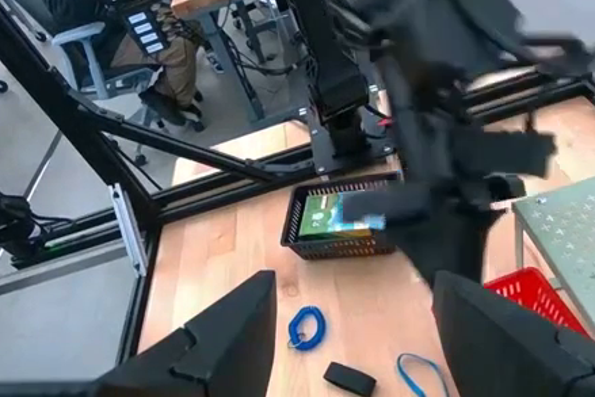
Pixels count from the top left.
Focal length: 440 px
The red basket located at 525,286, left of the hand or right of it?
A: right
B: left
A
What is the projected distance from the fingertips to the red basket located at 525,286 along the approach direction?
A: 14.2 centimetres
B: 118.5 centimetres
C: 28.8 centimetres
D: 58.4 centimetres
C
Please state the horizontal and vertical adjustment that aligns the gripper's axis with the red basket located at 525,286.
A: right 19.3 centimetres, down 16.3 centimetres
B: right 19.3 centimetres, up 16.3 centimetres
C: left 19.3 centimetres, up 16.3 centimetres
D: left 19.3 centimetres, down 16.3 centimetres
A
